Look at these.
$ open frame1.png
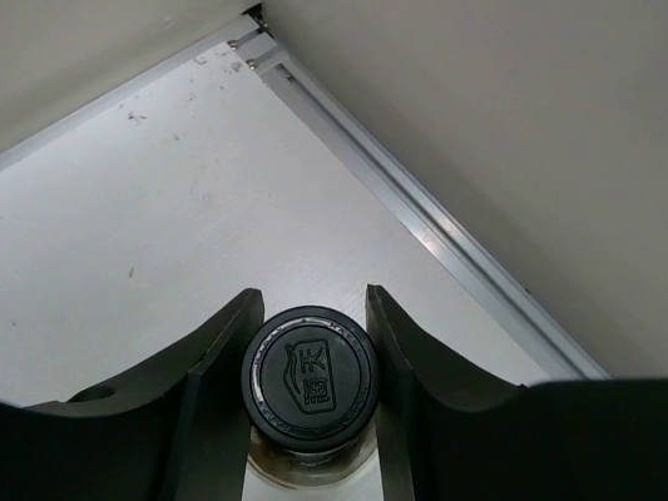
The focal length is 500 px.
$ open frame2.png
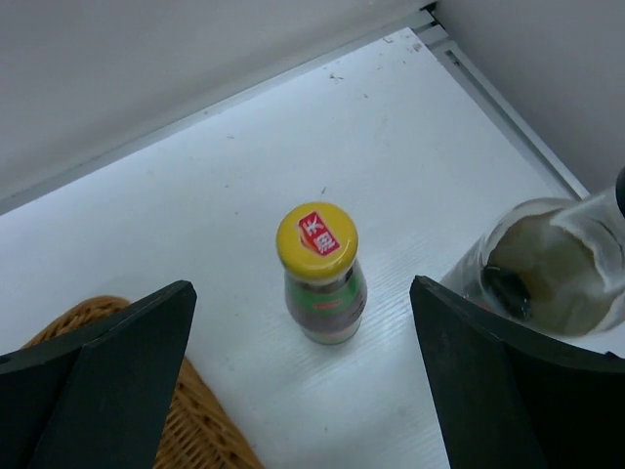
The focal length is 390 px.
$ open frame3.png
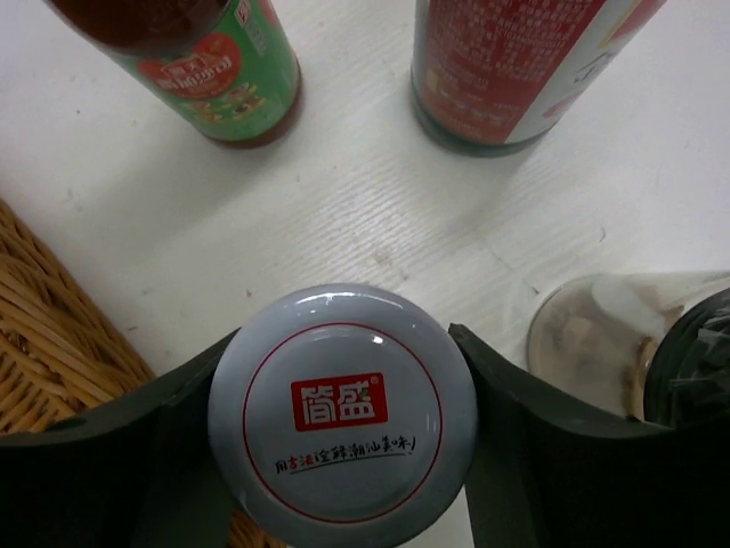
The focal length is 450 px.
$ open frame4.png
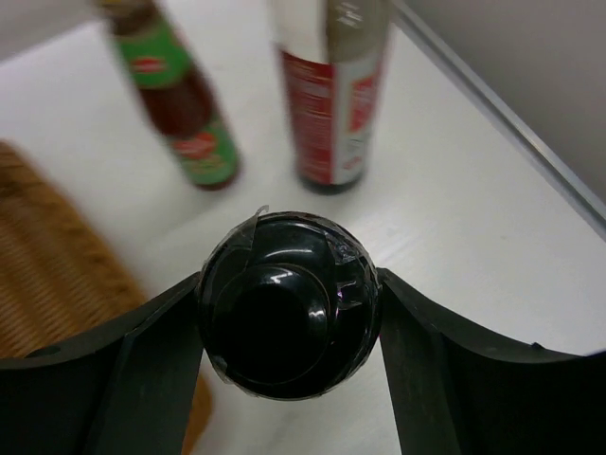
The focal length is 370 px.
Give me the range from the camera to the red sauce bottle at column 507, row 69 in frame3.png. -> Depth: 11.8 cm.
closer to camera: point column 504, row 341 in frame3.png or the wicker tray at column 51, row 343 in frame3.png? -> The wicker tray at column 51, row 343 in frame3.png.
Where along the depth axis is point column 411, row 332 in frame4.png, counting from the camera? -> Approximately 9.4 cm.
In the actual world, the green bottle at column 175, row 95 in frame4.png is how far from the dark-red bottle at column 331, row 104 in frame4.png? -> It comes to 9.5 cm.
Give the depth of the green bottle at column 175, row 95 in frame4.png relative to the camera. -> Estimated at 22.3 cm.
